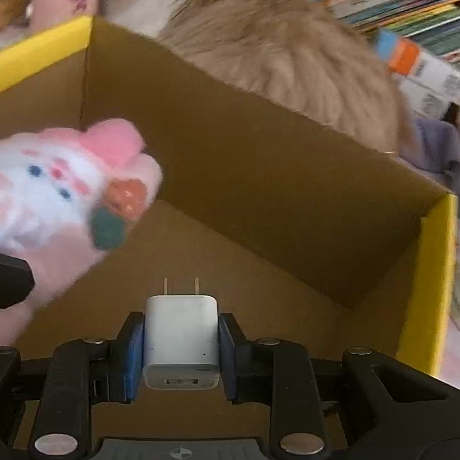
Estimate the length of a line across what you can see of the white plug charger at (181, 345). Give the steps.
Physical size ≈ 3.0 cm
Opposite edges: (181, 295), (181, 390)
Apparent size = 390 - 295 = 95 px
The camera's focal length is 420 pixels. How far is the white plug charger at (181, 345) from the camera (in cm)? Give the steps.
Depth = focal length × physical size / apparent size = 420 × 3.0 / 95 = 13.3 cm
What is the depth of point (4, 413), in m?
0.071
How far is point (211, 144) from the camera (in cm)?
24.4
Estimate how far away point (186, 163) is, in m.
0.265
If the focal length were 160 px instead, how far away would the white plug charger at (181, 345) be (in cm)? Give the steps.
Depth = focal length × physical size / apparent size = 160 × 3.0 / 95 = 5.1 cm
